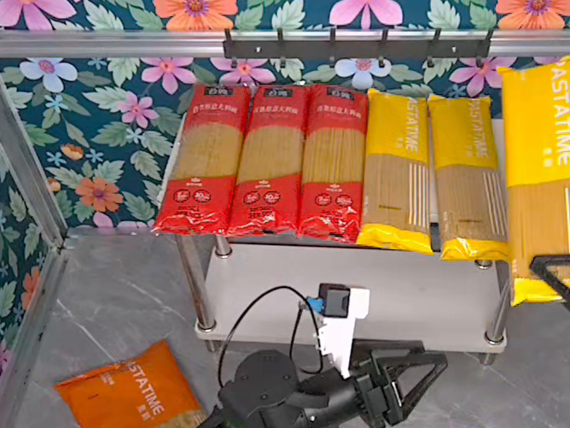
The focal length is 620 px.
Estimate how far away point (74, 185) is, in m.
1.186
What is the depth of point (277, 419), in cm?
57.3
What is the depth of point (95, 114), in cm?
105.3
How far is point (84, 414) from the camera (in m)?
0.938
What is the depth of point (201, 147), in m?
0.810
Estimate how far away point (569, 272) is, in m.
0.605
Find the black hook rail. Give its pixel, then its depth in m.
(282, 50), 0.938 m
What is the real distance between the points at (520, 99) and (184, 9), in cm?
52.8
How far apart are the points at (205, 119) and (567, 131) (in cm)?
46.3
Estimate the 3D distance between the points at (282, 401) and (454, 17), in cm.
67.6
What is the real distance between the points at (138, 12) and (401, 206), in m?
0.513
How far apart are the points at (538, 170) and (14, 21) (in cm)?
79.6
